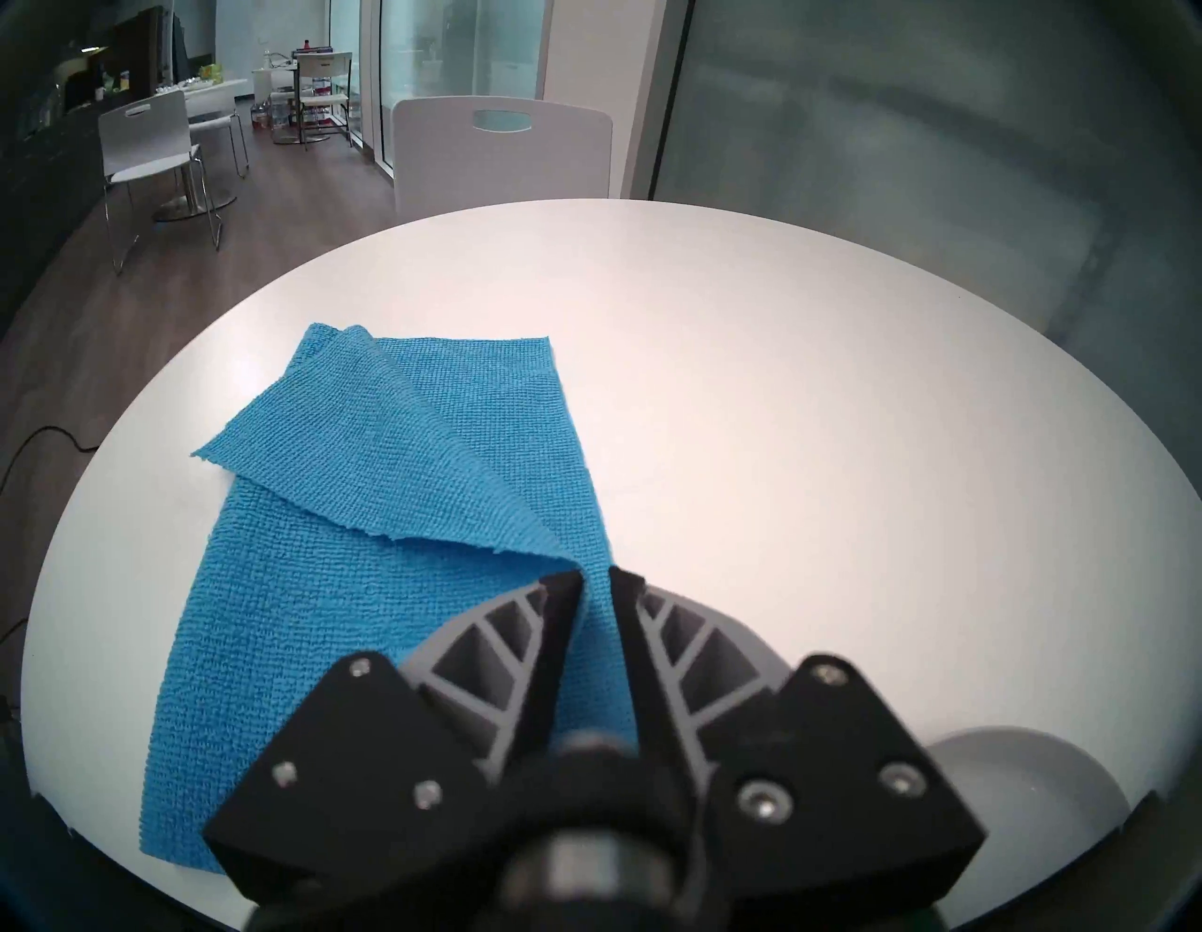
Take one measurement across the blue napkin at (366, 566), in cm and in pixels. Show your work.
True size ~ 14.5 cm
Endpoints: (179, 623), (595, 498)
Size in pixels = sqrt((595 - 179)**2 + (623 - 498)**2) = 434 px
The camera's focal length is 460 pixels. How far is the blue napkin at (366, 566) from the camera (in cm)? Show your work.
Distance from the camera = focal length * true size / size in pixels = 460 * 14.5 / 434 = 15.4 cm
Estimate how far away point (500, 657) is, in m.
0.081
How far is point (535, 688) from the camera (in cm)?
7.8
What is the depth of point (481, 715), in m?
0.065
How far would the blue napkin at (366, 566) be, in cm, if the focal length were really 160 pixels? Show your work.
Distance from the camera = focal length * true size / size in pixels = 160 * 14.5 / 434 = 5.3 cm
